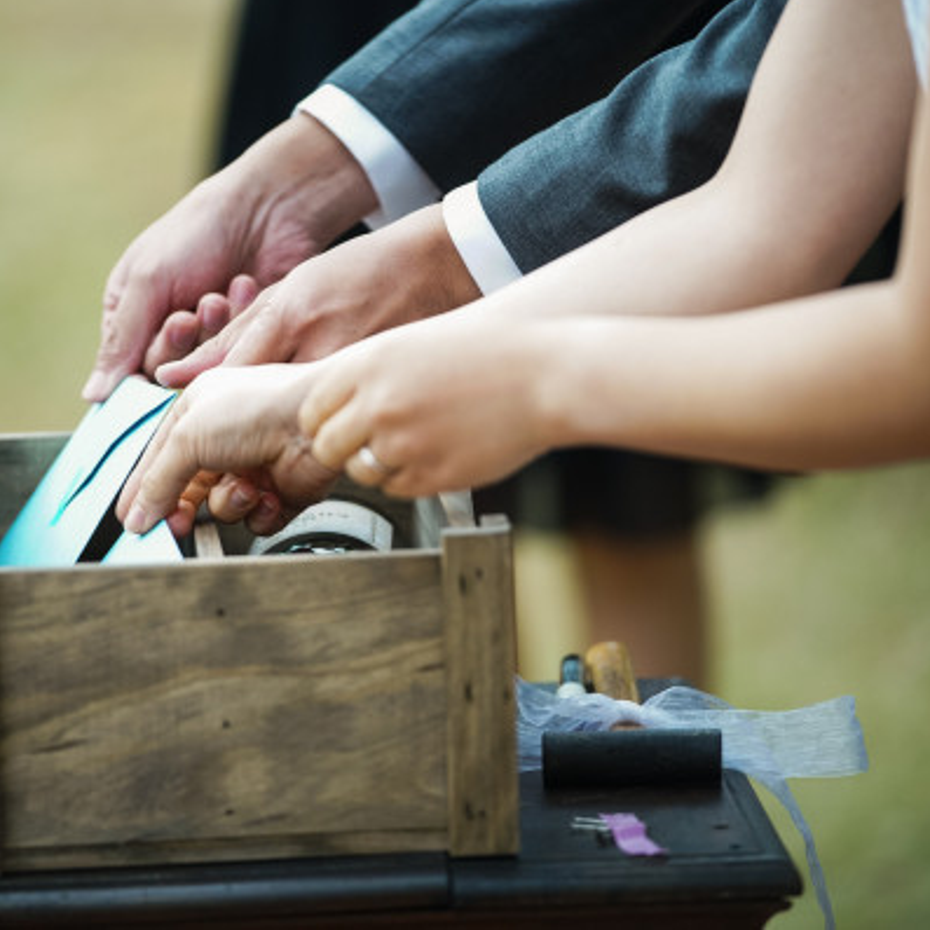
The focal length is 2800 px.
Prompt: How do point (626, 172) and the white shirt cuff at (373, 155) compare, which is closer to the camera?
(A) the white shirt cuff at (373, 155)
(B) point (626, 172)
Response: (B)

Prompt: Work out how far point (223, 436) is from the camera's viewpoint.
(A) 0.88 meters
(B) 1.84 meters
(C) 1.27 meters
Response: (C)

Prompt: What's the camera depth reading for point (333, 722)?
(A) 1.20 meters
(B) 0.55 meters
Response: (A)

